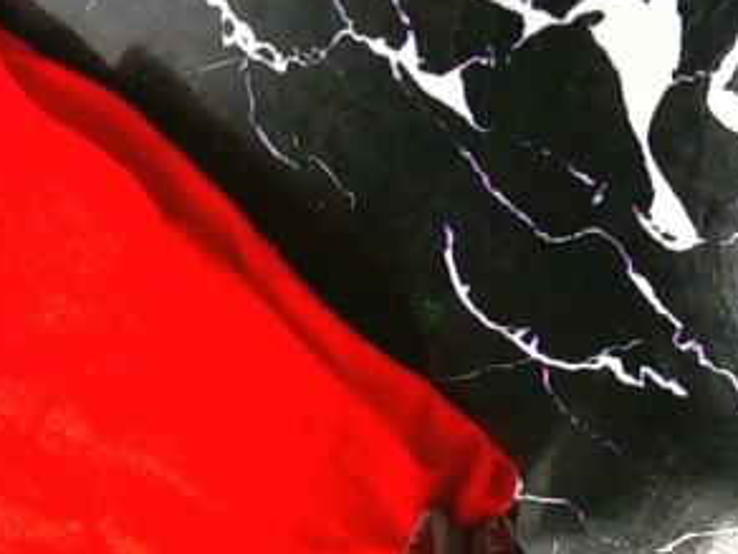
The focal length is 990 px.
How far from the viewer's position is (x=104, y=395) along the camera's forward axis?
159 millimetres

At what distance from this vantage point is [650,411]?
136 mm

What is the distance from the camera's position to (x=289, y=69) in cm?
14.0

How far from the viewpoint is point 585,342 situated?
137 millimetres

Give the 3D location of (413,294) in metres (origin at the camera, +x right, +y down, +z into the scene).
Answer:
(0.006, 0.003, 0.142)

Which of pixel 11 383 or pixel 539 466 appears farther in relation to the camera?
pixel 11 383

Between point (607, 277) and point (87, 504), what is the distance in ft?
0.307

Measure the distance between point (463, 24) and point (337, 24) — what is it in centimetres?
1.7

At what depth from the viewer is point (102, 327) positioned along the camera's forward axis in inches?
6.12

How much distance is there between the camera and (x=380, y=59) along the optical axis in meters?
0.136

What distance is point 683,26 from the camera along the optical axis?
0.123 m

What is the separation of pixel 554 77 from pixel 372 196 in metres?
0.030

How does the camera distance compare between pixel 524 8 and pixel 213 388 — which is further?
pixel 213 388

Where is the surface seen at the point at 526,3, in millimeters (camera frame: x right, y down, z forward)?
(20, -34, 128)

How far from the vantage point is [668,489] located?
0.454 ft

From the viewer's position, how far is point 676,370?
134mm

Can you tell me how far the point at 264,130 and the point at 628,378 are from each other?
6.1cm

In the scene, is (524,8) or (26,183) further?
(26,183)

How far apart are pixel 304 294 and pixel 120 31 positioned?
1.72 inches

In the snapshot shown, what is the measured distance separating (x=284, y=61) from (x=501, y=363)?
0.051m

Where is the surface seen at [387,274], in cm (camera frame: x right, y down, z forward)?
(0.3, 0.0, 14.3)
